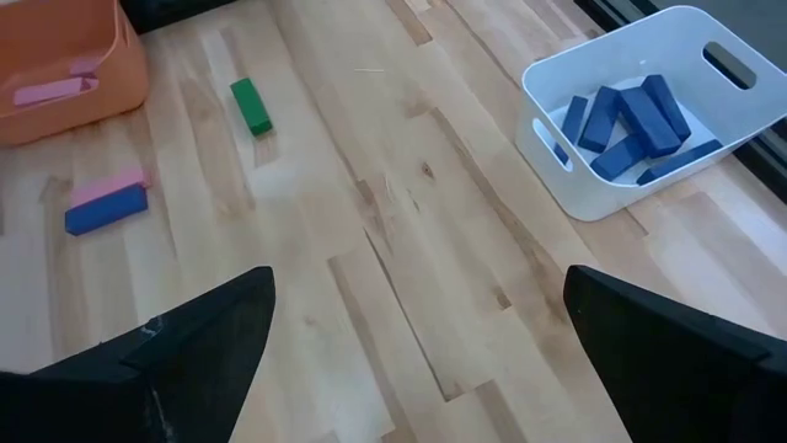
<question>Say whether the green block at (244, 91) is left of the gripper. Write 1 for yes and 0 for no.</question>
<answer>1</answer>
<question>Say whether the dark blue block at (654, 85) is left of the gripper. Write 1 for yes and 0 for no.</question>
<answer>0</answer>
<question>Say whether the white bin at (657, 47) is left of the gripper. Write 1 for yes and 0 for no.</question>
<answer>0</answer>
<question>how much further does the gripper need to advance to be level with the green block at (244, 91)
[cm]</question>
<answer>37.8 centimetres</answer>
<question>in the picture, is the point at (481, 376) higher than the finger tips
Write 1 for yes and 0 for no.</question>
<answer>0</answer>
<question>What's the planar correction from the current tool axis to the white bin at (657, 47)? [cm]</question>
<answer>right 25.3 centimetres, then up 7.7 centimetres</answer>
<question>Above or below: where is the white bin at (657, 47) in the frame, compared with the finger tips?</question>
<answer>above</answer>
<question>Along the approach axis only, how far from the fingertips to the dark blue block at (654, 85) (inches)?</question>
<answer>12.7 inches</answer>
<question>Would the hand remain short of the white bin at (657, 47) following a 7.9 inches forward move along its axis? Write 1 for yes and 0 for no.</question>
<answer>1</answer>
